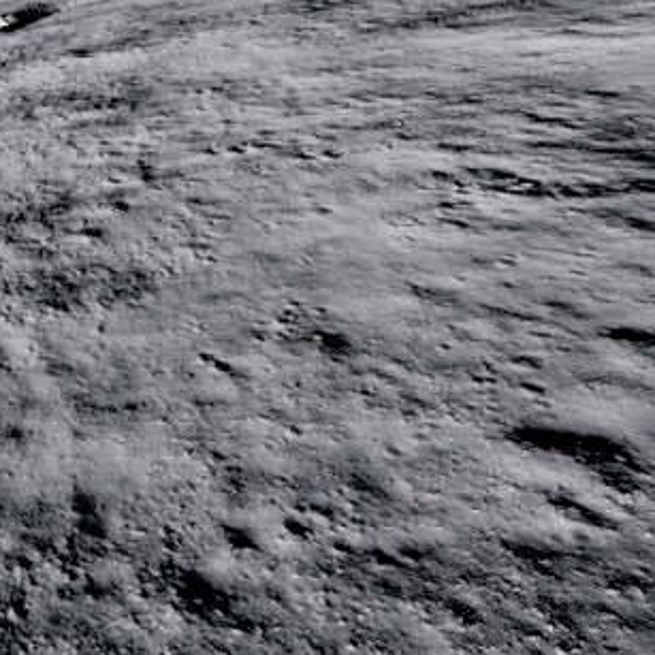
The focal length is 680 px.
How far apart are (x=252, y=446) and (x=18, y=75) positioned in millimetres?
50382

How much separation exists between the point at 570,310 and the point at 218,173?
1332cm

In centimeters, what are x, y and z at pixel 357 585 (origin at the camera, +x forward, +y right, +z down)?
(830, 31, 311)

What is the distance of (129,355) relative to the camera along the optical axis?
13.6 meters

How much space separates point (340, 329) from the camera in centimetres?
1361

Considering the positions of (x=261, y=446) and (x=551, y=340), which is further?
(x=551, y=340)

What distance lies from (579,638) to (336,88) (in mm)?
26520

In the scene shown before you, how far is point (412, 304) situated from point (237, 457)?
5.32 meters

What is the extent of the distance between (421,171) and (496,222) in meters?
4.20

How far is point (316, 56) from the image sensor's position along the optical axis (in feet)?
121

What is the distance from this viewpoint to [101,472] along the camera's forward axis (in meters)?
10.5

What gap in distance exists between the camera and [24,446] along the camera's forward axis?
11.3 meters

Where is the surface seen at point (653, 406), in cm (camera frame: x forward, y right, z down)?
(1078, 450, 115)

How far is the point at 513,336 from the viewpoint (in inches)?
503

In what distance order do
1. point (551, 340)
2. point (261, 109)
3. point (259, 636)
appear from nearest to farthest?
point (259, 636), point (551, 340), point (261, 109)

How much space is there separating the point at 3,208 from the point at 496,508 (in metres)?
20.7

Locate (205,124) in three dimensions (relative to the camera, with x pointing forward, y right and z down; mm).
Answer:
(28568, -5247, -8491)

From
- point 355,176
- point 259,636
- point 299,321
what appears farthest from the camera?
point 355,176

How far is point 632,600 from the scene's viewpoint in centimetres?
790

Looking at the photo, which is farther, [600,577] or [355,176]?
[355,176]

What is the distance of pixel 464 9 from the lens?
134 feet

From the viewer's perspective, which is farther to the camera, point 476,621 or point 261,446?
point 261,446

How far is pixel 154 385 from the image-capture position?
495 inches
